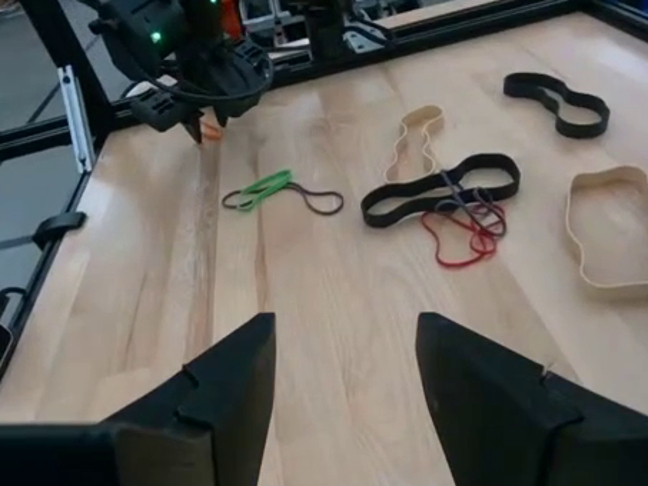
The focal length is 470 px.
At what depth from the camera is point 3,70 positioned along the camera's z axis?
374.5cm

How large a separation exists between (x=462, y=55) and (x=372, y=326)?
18.48 inches

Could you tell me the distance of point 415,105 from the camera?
1.864 ft

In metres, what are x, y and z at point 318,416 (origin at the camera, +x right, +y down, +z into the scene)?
(-0.004, 0.111, 0.294)

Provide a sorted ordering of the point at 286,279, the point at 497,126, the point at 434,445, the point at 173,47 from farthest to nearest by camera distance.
the point at 497,126 > the point at 173,47 > the point at 286,279 > the point at 434,445

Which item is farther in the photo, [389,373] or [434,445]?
[389,373]

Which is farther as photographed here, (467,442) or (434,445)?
(434,445)

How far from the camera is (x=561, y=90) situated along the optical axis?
1.678 ft

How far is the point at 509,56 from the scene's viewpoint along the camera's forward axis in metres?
0.62

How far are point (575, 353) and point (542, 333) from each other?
2.2 centimetres

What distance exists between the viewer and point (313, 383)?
0.31 m

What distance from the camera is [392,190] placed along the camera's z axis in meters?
0.44

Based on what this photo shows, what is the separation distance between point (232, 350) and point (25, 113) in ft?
11.75

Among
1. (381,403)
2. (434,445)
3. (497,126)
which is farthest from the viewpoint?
(497,126)

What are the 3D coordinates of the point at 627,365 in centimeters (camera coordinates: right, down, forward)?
(18.1, 7.3, 28.4)

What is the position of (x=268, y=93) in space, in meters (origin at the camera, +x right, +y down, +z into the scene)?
(-0.083, -0.220, 0.680)

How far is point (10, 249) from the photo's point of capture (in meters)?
2.01

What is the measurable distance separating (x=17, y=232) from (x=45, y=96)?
4.861 ft

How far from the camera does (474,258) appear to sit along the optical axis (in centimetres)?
36.9

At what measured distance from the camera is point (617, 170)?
1.308 ft

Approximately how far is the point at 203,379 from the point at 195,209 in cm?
44.6

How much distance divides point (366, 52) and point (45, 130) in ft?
1.67

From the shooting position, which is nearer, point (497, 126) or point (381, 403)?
point (381, 403)
